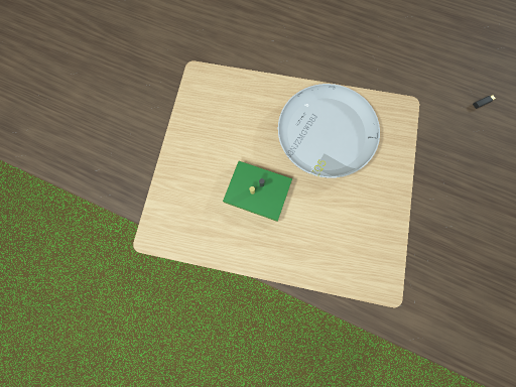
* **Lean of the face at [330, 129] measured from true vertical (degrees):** 90 degrees
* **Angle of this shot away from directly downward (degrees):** 12 degrees
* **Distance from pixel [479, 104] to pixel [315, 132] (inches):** 10.1 in
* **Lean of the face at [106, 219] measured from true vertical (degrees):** 90 degrees
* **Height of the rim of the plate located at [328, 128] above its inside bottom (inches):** 0.6 in
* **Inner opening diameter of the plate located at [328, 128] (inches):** 5.8 in
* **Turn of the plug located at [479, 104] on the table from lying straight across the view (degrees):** 25 degrees
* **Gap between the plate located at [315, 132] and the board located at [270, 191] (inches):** 0.7 in
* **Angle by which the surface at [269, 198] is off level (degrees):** 0 degrees
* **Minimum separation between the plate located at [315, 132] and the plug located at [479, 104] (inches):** 6.5 in
